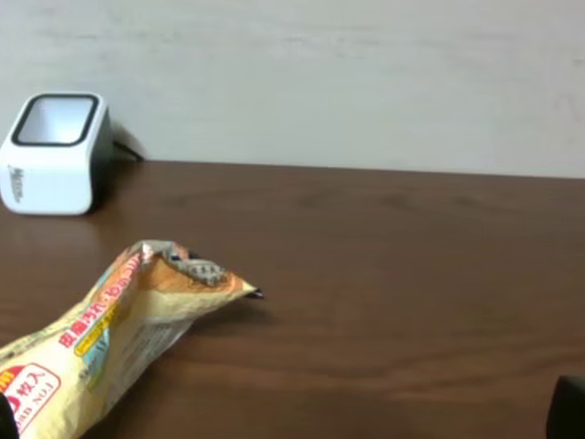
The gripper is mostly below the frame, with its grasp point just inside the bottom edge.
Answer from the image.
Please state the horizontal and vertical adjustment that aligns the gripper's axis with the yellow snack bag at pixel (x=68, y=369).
The gripper should go 9.3 cm to the left and 7.8 cm down.

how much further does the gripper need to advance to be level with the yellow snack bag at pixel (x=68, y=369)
About 11.8 cm.

